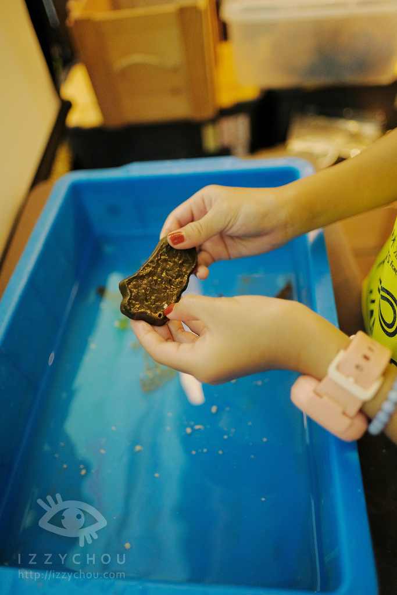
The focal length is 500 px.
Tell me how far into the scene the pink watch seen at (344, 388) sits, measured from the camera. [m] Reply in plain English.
From the lens, the pink watch seen at (344, 388) is about 0.318 m away.

